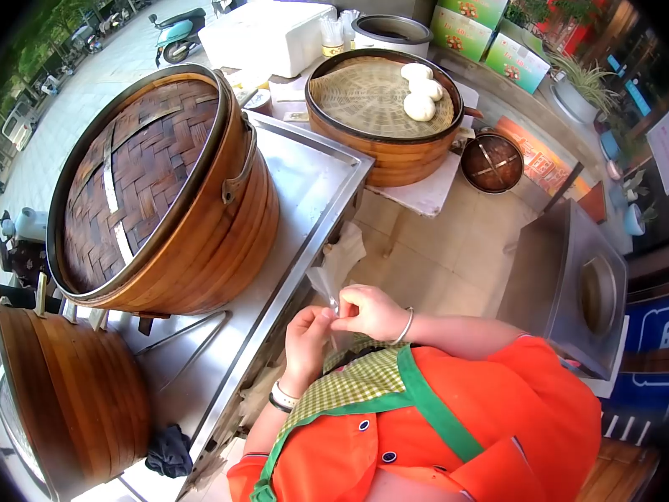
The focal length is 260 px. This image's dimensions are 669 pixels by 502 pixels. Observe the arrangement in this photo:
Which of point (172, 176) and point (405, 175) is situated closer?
point (172, 176)

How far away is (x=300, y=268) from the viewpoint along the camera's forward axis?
477 millimetres

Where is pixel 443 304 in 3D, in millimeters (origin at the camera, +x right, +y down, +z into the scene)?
(605, 291, 1309)

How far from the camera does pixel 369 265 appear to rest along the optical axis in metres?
1.358

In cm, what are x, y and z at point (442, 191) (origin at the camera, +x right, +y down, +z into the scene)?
(30.1, -16.8, 66.1)

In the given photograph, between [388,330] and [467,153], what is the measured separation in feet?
4.696

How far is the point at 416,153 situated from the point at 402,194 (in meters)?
0.141

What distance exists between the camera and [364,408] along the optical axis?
0.203 m

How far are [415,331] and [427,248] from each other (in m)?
1.143

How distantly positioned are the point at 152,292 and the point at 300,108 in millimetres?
797

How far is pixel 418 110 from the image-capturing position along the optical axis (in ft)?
1.749

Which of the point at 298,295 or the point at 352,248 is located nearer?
the point at 298,295

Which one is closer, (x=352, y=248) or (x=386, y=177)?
(x=386, y=177)

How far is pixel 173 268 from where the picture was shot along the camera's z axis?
0.834ft

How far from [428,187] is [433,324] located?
18.07 inches

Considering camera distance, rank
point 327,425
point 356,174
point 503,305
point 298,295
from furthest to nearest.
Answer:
point 503,305 → point 298,295 → point 356,174 → point 327,425

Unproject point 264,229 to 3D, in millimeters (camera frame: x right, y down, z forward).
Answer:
(-123, -39, 439)

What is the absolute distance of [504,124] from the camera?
3.663 ft

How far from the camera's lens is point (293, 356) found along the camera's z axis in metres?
0.335

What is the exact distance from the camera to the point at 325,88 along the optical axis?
58.0 cm

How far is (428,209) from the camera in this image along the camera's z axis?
65.0cm

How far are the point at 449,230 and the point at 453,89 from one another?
962mm

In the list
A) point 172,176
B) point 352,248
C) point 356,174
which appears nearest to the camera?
point 172,176
